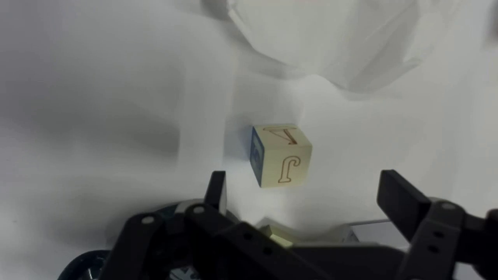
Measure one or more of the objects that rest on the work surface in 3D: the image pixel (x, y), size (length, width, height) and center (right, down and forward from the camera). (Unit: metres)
- wooden letter block: [280, 155], [0.031, 0.029, 0.033], [0.017, 0.007, 0.184] m

